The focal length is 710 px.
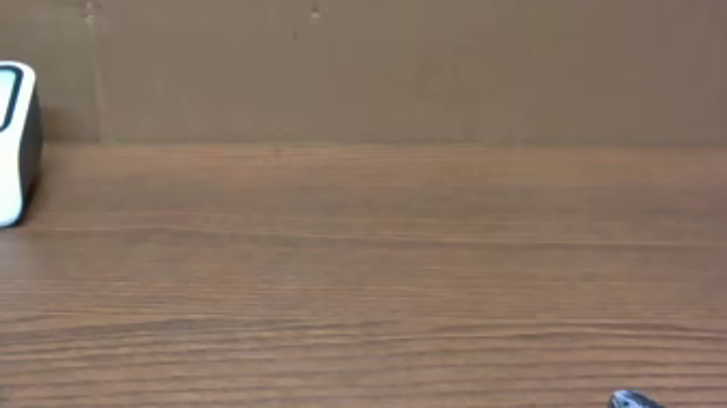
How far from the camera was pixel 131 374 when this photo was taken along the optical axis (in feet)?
1.175

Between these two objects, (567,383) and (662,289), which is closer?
(567,383)

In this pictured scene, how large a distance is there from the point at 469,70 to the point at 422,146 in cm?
7.7

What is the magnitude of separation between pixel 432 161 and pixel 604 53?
172mm

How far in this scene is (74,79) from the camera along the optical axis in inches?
23.38

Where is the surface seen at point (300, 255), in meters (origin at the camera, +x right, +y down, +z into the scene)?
(-0.043, 0.034, 0.470)

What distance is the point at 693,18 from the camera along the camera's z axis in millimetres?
619

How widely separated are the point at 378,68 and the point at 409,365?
309mm

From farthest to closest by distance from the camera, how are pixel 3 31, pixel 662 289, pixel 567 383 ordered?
pixel 3 31
pixel 662 289
pixel 567 383

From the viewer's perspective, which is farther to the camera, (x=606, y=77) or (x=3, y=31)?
(x=606, y=77)

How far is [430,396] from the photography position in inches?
14.30

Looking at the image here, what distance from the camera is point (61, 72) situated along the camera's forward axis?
59.0cm

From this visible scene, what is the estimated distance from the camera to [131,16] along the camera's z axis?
572 millimetres

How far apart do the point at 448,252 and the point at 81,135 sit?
1.168ft

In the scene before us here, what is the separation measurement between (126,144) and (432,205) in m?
0.280

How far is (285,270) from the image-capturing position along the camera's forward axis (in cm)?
45.3

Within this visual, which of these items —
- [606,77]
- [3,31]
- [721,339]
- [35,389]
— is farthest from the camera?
[606,77]

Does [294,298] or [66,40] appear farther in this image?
[66,40]

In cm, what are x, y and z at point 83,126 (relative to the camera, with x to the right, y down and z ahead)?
(-25.7, -7.1, 61.6)

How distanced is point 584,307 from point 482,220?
0.109 m

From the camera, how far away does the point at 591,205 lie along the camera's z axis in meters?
0.558

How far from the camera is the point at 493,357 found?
393mm

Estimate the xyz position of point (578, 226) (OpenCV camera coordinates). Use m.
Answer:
(0.148, 0.015, 0.526)
